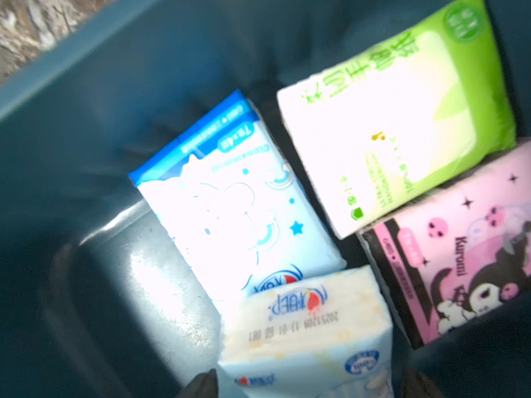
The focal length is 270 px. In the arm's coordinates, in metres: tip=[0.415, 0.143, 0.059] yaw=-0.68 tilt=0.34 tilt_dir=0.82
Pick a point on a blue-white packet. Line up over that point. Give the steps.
Blue-white packet: at (308, 349)
Going straight down, the gripper lands at: (308, 382)
Offset right in the image ≈ -0.001 m
Offset up in the image ≈ 0.019 m
Image right, in the arm's axes = (cos(yaw), sin(yaw)) = (cos(-0.68), sin(-0.68)) = (0.778, -0.629)
Image up, in the arm's axes = (-sin(yaw), cos(yaw)) = (0.629, 0.778)
Move = offset right × image right + offset up × image up = -0.001 × (0.778, -0.629) + 0.019 × (0.629, 0.778) = (0.011, 0.015) m
Target = tip + move = (0.415, 0.143) + (0.011, 0.015) = (0.426, 0.158) m
Distance to move = √(0.011² + 0.015²) = 0.019 m
Lined up before the move (within 0.02 m)? 0.019 < 0.02, so yes
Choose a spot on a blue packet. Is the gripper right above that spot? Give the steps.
Blue packet: at (233, 207)
Going straight down, the gripper lands at: (308, 382)
Offset right in the image ≈ -0.028 m
Offset up in the image ≈ 0.057 m
Image right, in the arm's axes = (cos(yaw), sin(yaw)) = (cos(-0.68), sin(-0.68)) = (0.778, -0.629)
Image up, in the arm's axes = (-sin(yaw), cos(yaw)) = (0.629, 0.778)
Move = offset right × image right + offset up × image up = -0.028 × (0.778, -0.629) + 0.057 × (0.629, 0.778) = (0.014, 0.062) m
Target = tip + move = (0.415, 0.143) + (0.014, 0.062) = (0.429, 0.205) m
Distance to move = √(0.014² + 0.062²) = 0.064 m
Lined up (within 0.02 m)? 0.064 ≥ 0.02, so no
